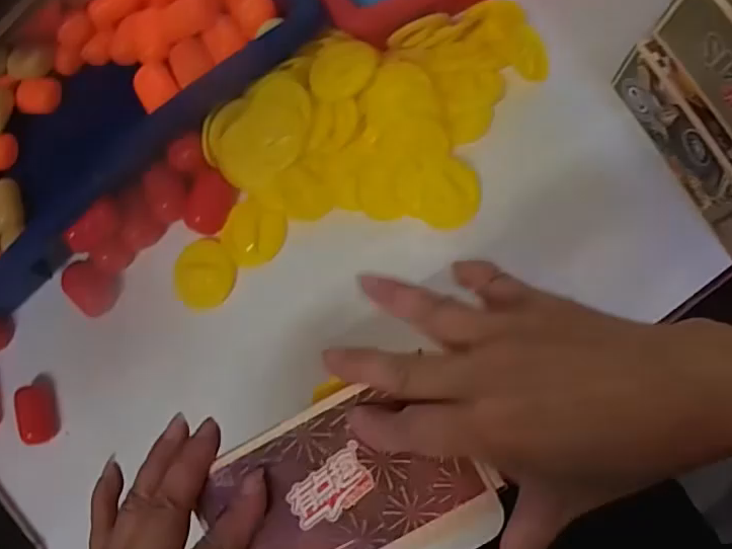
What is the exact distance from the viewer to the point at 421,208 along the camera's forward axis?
44.3cm

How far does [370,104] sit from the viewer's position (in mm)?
447

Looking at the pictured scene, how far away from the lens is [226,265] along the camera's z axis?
46.4 cm

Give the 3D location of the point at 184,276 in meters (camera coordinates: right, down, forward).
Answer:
(-0.141, -0.001, 0.464)

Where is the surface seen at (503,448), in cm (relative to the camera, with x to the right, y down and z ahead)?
(4.2, 5.4, 18.6)

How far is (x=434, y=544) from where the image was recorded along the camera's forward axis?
0.24m

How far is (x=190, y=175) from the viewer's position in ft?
1.48

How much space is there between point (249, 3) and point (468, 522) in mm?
404

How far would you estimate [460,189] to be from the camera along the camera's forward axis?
44.4 centimetres

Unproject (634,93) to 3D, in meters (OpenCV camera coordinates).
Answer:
(0.196, -0.142, 0.429)

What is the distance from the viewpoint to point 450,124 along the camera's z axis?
444 mm

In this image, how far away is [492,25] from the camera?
0.47 metres

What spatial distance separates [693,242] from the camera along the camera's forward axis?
0.42m
